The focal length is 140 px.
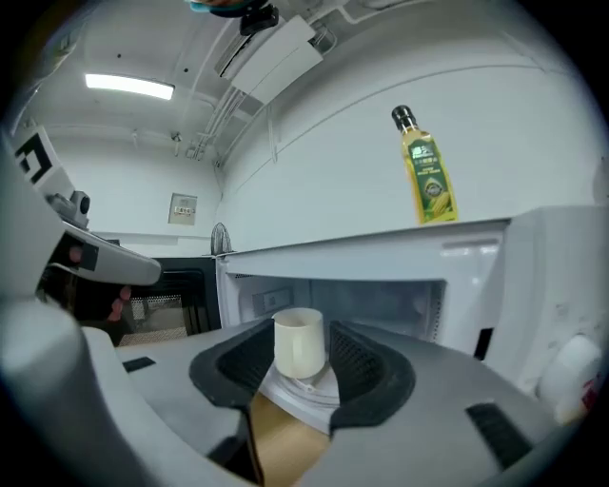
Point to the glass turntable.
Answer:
(310, 399)

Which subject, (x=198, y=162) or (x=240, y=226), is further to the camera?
(x=198, y=162)

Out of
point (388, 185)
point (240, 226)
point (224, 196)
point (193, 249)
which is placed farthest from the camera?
point (224, 196)

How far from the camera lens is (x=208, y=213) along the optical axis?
7.192 feet

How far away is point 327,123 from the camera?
91.1 centimetres

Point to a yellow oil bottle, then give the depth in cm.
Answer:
(425, 180), 12.8 cm

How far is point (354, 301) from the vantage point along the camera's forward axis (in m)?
0.359

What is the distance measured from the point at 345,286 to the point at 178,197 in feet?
8.997

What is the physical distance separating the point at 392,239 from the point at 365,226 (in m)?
0.739

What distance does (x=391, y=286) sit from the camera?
0.305 meters

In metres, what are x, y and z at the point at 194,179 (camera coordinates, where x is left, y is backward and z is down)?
(1.883, -1.990, -1.189)

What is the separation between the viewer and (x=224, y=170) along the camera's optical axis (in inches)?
93.56

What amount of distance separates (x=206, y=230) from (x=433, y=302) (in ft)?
8.977

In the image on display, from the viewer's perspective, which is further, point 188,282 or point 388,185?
point 388,185

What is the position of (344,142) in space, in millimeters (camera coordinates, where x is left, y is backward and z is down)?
(-278, -825, -718)

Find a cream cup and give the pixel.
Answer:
[300,344]

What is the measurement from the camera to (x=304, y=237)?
1.061 meters

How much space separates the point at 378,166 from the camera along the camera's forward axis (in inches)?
27.28

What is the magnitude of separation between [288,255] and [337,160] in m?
0.979

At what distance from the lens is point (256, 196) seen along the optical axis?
1550mm
